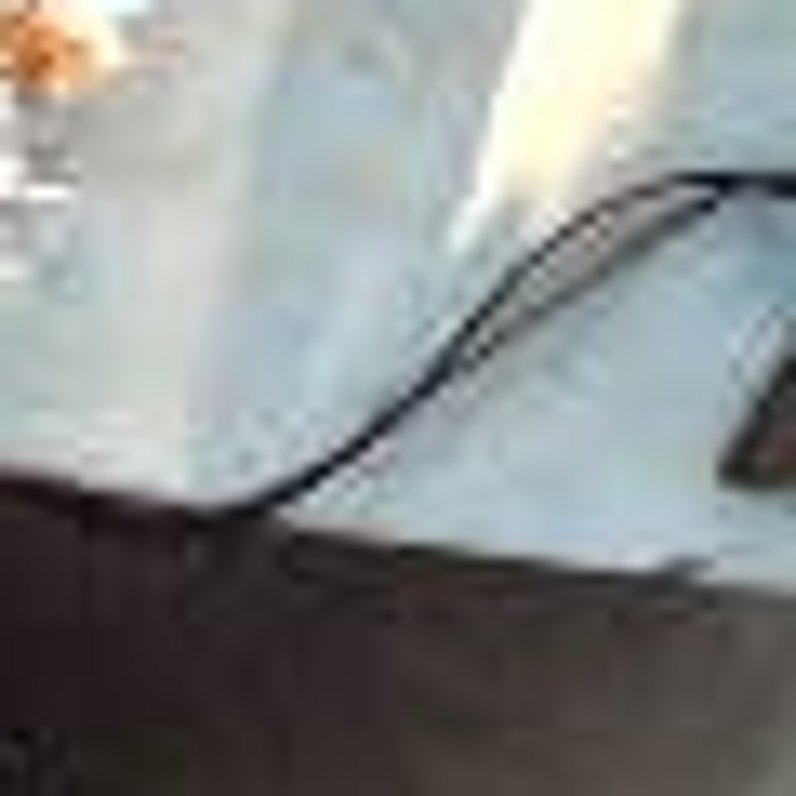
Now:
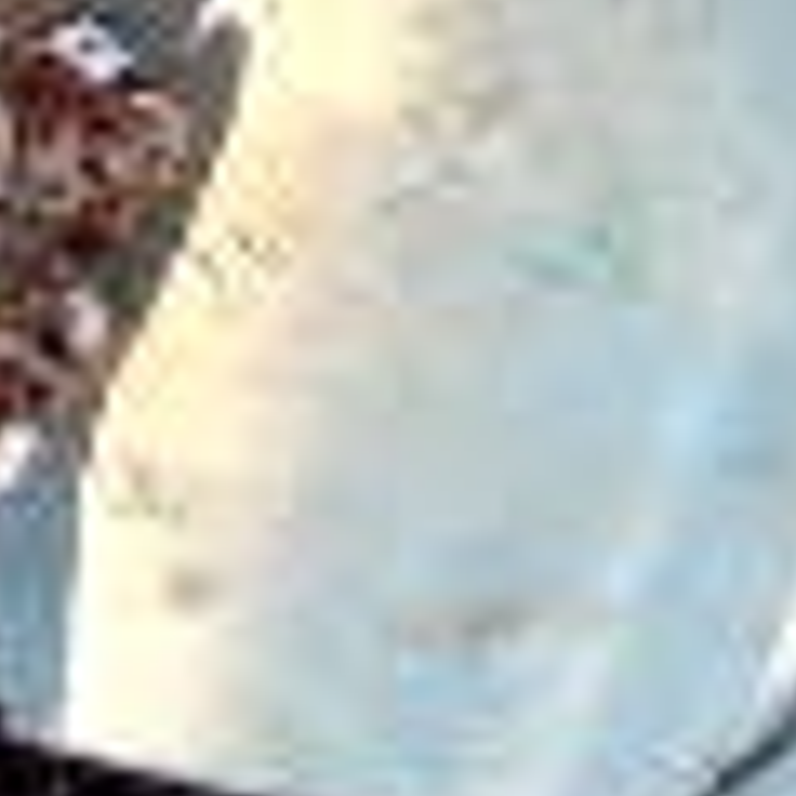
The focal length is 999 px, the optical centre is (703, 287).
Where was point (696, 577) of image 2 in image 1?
[310, 115]
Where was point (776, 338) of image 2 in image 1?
out of view
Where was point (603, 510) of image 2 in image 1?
[165, 8]
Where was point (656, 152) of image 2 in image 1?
out of view
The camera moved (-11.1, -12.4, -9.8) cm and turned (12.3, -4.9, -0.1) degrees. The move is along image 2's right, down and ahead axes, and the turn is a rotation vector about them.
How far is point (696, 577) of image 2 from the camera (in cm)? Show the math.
Same point in image 1: (310, 115)
Lens distortion: too large to triangulate
Depth by eye ~ 46.8 cm
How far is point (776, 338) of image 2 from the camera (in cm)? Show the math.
Same point in image 1: out of view, so can't triangulate
Depth by eye ~ 44.6 cm
